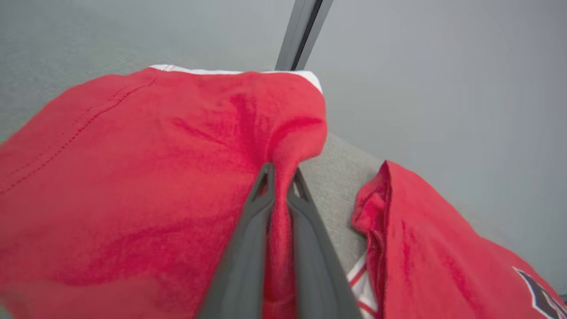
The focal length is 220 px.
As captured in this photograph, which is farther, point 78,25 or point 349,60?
point 349,60

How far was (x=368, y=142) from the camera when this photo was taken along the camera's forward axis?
55.0cm

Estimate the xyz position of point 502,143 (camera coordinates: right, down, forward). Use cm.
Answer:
(45.1, -2.7, 43.1)

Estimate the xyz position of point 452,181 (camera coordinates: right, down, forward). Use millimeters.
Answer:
(421, 61, 532)

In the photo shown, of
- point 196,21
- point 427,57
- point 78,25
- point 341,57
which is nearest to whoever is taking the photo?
point 78,25

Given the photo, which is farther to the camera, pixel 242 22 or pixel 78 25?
pixel 242 22

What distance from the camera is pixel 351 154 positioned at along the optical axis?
268mm

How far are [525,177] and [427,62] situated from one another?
353 mm

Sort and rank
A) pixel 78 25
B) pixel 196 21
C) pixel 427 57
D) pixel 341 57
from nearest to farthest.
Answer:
pixel 78 25 < pixel 427 57 < pixel 341 57 < pixel 196 21

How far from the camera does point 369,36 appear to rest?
400mm

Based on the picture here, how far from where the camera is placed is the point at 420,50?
384 millimetres

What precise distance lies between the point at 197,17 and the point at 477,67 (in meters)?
0.574

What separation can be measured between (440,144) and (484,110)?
0.105m

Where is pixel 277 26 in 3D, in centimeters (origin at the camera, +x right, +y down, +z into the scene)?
(-1.1, -26.9, 44.7)

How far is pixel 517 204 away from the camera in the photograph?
1.643 ft

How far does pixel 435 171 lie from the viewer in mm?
531

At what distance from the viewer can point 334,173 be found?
0.742ft

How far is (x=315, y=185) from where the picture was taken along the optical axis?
20.3 cm

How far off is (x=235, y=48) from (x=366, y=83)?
30.8 cm

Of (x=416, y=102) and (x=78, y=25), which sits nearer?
(x=78, y=25)

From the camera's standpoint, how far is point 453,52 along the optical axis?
36.8 cm

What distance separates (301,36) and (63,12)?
0.370 metres

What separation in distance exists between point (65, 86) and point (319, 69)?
0.422m
